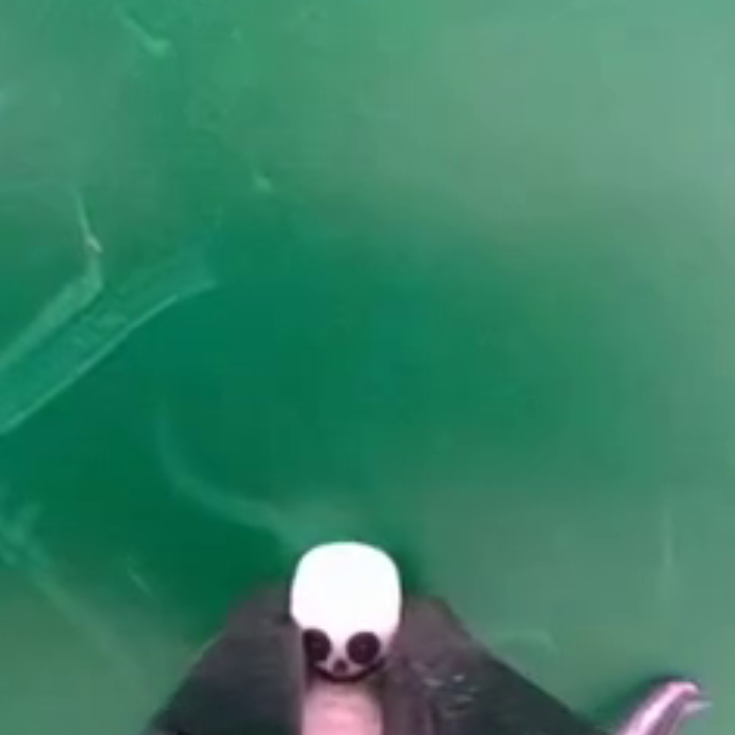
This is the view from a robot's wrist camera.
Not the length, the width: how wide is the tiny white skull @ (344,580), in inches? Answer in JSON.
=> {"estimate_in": 0.4}
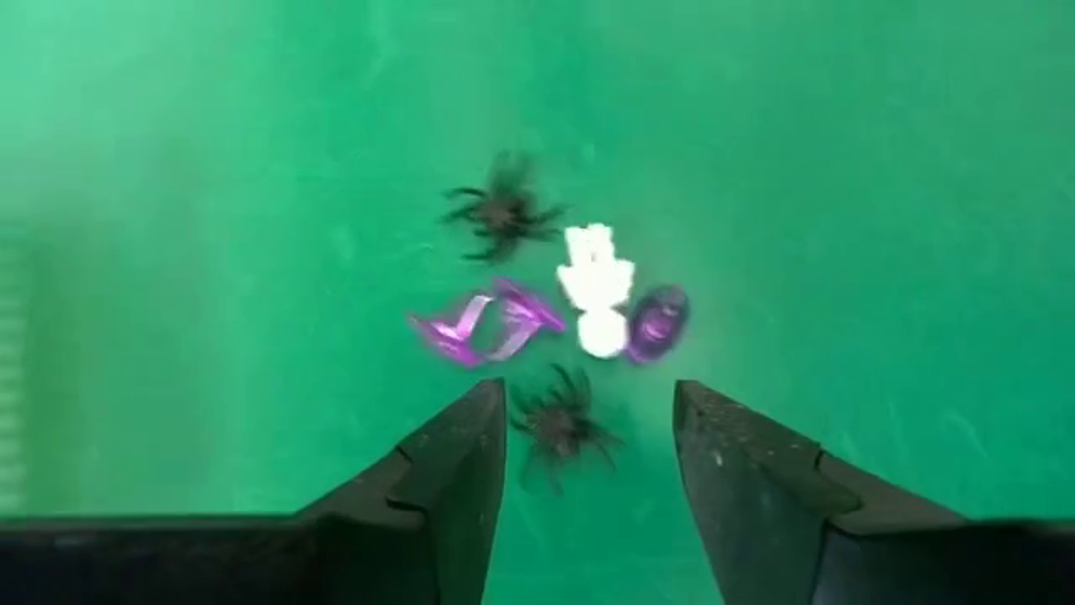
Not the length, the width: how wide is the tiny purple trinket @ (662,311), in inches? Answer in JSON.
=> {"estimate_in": 0.6}
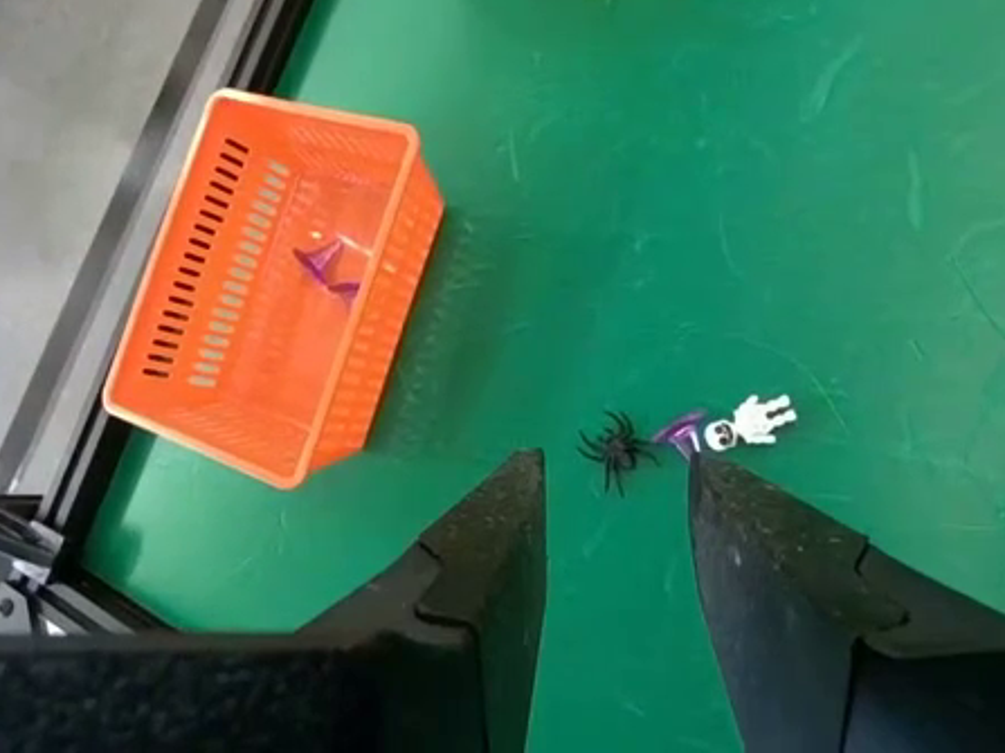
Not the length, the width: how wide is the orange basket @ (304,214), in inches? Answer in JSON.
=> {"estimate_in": 4.5}
